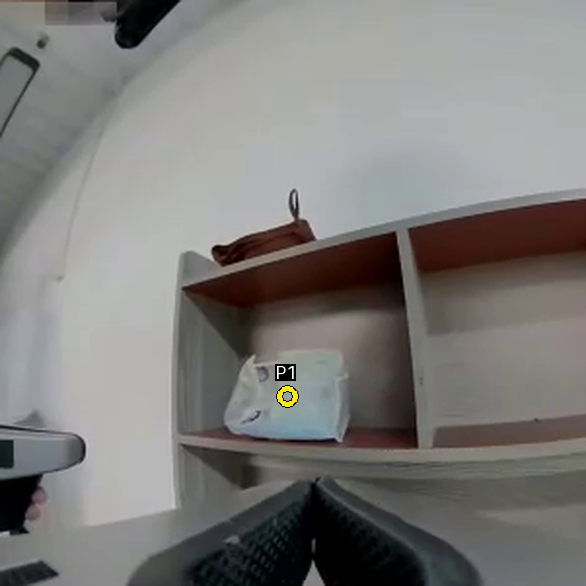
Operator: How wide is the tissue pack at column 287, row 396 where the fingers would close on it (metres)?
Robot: 0.10
